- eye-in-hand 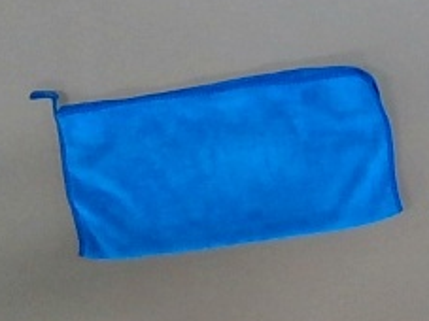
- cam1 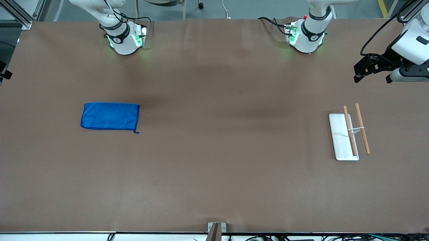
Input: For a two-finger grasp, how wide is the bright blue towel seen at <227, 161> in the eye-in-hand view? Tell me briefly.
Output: 15.2 centimeters wide.
